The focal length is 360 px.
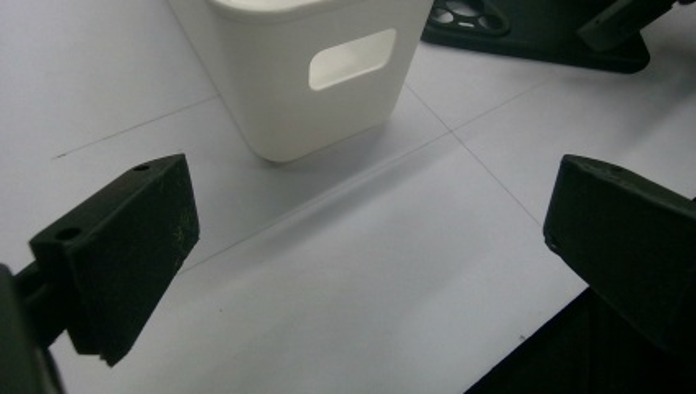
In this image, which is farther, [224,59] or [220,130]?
[220,130]

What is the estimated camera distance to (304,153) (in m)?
0.190

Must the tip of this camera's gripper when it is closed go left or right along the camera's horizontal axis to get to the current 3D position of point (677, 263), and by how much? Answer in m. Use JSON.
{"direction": "right", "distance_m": 0.052}

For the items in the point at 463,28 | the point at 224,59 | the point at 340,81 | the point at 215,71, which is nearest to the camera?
the point at 224,59

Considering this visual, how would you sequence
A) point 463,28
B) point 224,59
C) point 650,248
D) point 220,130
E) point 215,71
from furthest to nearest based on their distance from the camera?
1. point 463,28
2. point 220,130
3. point 215,71
4. point 224,59
5. point 650,248

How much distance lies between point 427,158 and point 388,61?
65 millimetres

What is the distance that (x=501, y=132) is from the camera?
21.8 cm

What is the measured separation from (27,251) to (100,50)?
0.452ft

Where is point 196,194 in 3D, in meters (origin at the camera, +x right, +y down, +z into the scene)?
(-0.078, -0.001, 0.182)

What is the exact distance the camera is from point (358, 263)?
170 mm

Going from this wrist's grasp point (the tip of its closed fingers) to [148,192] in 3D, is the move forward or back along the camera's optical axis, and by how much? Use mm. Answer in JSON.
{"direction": "back", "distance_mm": 35}

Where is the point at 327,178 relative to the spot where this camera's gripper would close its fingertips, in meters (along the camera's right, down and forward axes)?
(-0.016, -0.006, 0.085)

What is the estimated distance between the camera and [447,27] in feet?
0.813

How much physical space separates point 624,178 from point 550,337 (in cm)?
11.3

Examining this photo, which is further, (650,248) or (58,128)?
(58,128)

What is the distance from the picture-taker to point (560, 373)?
0.151m

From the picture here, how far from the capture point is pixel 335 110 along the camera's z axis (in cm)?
17.0

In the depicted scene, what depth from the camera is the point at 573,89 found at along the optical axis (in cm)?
24.2

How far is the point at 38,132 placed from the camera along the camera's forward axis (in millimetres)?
192

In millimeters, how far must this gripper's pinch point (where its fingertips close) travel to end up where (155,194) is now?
56

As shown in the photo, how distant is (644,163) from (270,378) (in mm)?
242

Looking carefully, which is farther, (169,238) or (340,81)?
(340,81)

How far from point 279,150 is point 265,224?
3.7 centimetres

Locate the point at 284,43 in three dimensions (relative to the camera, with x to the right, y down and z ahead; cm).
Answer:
(-2.1, -5.2, 12.0)

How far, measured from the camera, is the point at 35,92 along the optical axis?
205 millimetres

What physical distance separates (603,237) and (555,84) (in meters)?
0.208

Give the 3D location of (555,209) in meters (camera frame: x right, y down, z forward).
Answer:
(0.052, 0.003, 0.089)
